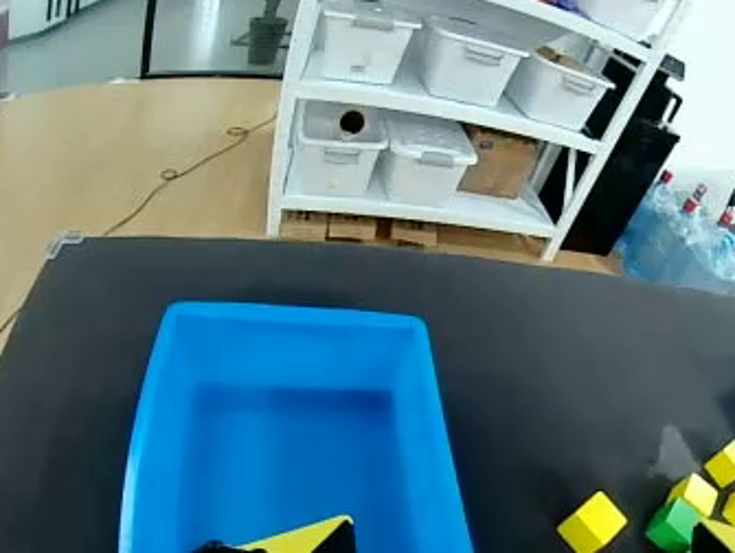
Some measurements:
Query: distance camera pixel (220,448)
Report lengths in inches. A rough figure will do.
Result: Around 11 inches.
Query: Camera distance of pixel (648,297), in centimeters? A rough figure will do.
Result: Around 50 centimeters.
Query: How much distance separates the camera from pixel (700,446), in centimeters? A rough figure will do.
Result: Around 33 centimeters.
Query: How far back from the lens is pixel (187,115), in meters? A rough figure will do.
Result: Around 2.22 meters.
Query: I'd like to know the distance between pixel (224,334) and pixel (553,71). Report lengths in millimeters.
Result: Around 1399 millimeters.
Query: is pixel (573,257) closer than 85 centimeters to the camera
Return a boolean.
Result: False
